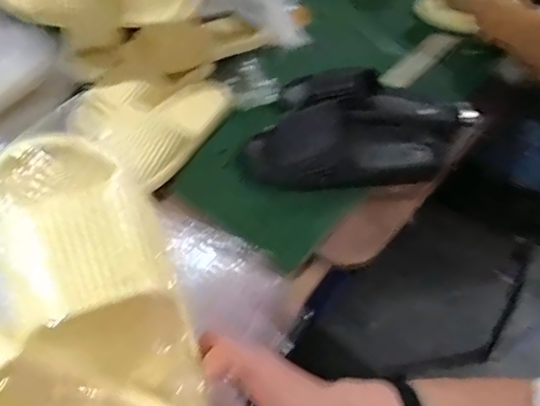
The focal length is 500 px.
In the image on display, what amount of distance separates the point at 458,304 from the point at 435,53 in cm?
77.8

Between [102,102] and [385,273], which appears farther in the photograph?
[385,273]

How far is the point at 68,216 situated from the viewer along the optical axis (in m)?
0.32

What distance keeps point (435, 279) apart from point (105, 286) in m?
1.30

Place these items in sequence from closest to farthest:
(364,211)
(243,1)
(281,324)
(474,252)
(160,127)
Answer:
1. (281,324)
2. (160,127)
3. (364,211)
4. (243,1)
5. (474,252)

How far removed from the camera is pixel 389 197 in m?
0.71

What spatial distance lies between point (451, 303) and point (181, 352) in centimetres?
125.2

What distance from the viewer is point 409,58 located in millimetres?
1008

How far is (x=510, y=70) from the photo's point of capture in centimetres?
97.3

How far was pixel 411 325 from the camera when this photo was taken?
4.806 feet

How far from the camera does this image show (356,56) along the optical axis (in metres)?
1.04

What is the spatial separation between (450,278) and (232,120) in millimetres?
966

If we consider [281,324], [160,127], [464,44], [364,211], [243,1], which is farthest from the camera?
[464,44]

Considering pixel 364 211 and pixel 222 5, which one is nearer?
pixel 364 211

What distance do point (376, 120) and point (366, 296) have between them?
0.81 metres

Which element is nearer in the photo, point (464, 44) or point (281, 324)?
point (281, 324)

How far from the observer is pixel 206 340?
38.7 cm

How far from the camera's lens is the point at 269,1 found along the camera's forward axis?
1.01 metres

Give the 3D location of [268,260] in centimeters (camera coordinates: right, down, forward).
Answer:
(-0.2, 6.6, 57.7)

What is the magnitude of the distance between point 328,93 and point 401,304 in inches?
35.27

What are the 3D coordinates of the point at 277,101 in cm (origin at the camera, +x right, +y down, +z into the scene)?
(1.1, -16.2, 79.5)

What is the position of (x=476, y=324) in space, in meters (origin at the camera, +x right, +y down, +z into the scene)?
(0.587, 0.347, 1.463)

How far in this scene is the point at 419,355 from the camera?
4.787ft
